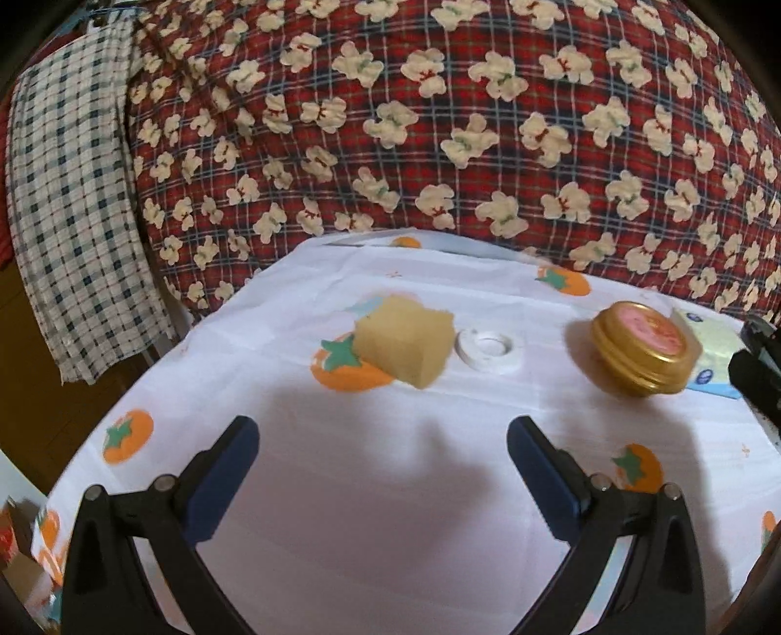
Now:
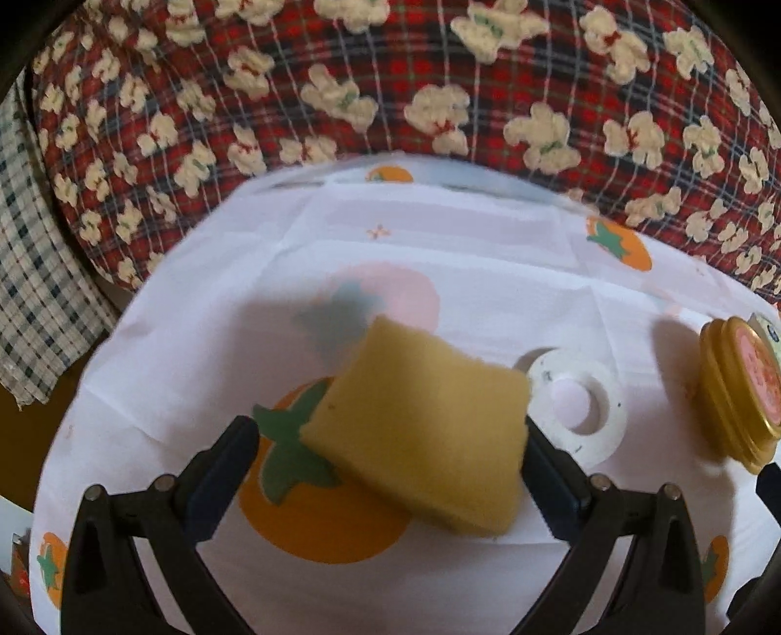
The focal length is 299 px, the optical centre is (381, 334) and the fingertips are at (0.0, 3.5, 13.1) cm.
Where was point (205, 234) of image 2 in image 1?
[283, 265]
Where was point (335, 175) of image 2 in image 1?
[370, 241]
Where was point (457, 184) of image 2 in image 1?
[449, 250]
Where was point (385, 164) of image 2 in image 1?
[404, 235]
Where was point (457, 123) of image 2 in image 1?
[447, 208]
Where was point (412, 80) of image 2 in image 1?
[420, 181]
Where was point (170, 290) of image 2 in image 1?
[264, 290]
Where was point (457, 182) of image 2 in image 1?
[449, 248]
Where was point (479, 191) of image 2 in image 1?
[464, 254]
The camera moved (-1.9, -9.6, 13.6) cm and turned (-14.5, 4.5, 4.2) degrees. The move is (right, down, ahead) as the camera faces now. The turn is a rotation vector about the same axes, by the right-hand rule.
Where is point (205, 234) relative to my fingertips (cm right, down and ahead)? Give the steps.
Same point in image 1: (283, 265)
Lens distortion: too large to triangulate
Estimated depth ~ 23.5 cm
Right of the camera ~ -16.6 cm
Down from the camera ~ -9.4 cm
Offset = (right, down, depth) - fingertips = (-16.6, -9.4, 23.5) - (0.0, 3.5, 13.1) = (-16.6, -12.9, 10.4) cm
Would the fingertips close on that exact spot? no
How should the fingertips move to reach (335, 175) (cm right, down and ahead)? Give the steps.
Same point in image 1: (370, 241)
Lens distortion: too large to triangulate
Estimated depth ~ 28.7 cm
Right of the camera ~ -5.1 cm
Down from the camera ~ -17.1 cm
Offset = (right, down, depth) - fingertips = (-5.1, -17.1, 28.7) - (0.0, 3.5, 13.1) = (-5.1, -20.6, 15.6) cm
Would the fingertips close on that exact spot? no
